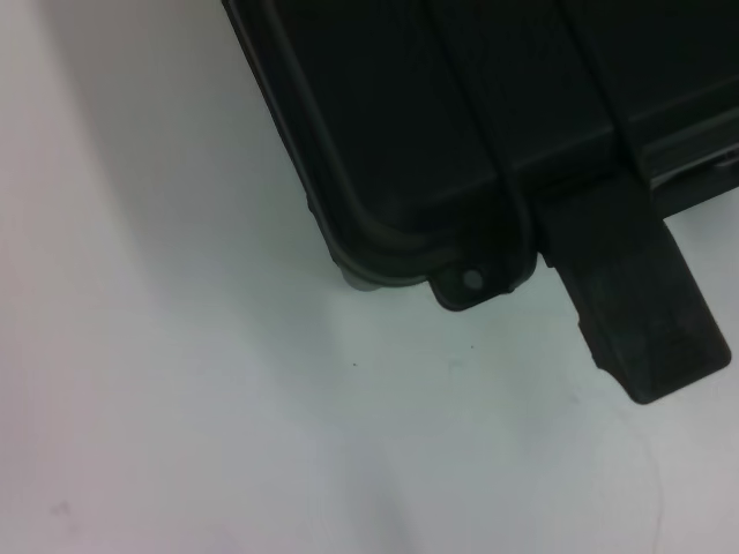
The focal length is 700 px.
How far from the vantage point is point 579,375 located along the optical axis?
25.6 cm

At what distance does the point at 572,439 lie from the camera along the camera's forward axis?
0.827 feet

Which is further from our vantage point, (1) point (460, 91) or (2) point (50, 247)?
(2) point (50, 247)

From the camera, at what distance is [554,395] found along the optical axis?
0.25 meters

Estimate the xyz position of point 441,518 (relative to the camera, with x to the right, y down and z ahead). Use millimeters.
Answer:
(25, 80, 243)

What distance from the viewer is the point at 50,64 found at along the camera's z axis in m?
0.25

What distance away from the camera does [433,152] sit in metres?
0.16

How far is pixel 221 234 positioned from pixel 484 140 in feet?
0.40

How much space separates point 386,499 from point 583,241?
130mm

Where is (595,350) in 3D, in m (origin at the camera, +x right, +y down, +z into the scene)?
(0.048, 0.014, 0.151)

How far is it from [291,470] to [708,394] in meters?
0.15

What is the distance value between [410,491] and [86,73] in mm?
183

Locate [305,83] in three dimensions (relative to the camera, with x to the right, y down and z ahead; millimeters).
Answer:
(-14, -46, 160)

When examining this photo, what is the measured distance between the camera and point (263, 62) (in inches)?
6.73

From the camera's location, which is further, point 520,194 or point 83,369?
point 83,369

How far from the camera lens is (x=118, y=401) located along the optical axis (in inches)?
9.54

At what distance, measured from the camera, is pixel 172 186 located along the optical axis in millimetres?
249

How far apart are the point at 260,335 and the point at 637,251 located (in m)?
0.14

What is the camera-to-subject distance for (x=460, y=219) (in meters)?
0.16

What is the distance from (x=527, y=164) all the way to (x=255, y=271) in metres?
0.12
